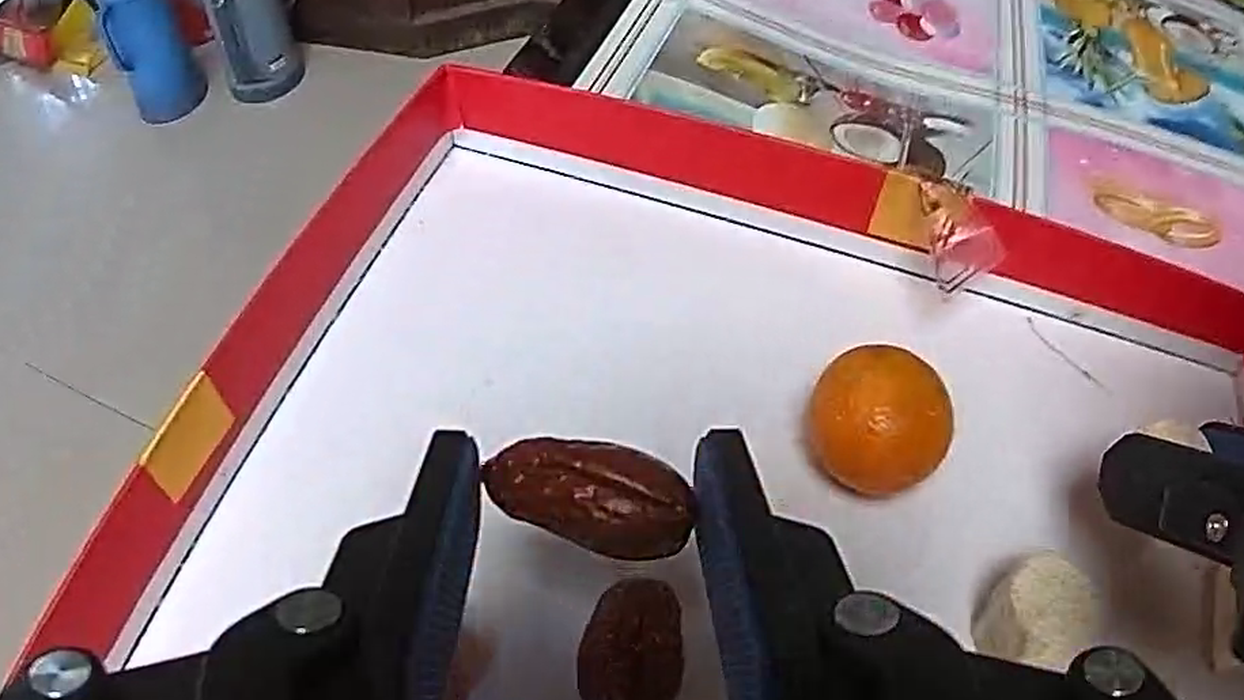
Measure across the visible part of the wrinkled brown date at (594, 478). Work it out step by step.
Actual size ≈ 1.5 cm
Endpoints: (572, 541), (607, 443)
Apparent size = √((607 - 572)² + (541 - 443)²) = 104 px
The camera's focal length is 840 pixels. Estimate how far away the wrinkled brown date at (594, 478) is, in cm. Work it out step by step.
Depth = focal length × actual size / apparent size = 840 × 1.5 / 104 = 12.1 cm
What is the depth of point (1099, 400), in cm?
19.0
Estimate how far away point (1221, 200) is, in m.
0.245
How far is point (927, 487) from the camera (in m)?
0.175
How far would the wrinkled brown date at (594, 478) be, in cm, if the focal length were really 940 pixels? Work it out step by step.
Depth = focal length × actual size / apparent size = 940 × 1.5 / 104 = 13.6 cm
